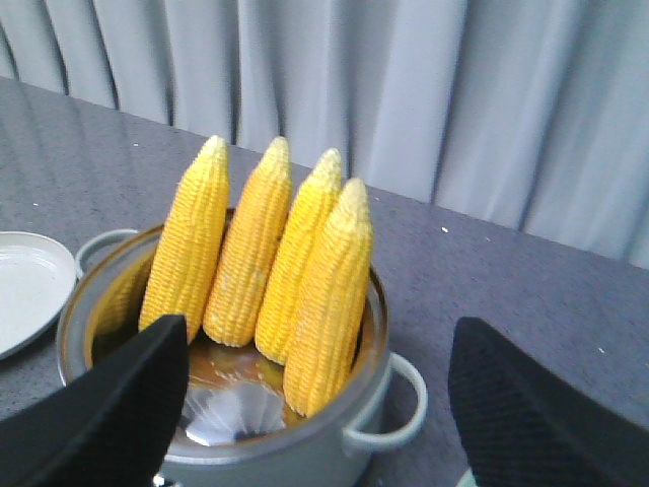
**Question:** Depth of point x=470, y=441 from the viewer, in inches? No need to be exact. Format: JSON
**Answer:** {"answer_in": 4}

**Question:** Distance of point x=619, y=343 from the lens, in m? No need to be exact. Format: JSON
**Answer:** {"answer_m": 0.54}

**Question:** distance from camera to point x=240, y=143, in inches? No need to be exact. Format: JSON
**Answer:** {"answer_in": 33}

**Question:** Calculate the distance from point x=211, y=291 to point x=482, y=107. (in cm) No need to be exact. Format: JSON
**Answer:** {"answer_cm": 42}

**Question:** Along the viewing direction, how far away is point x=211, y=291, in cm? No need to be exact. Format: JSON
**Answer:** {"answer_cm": 43}

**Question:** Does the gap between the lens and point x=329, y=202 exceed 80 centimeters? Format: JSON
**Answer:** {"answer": false}

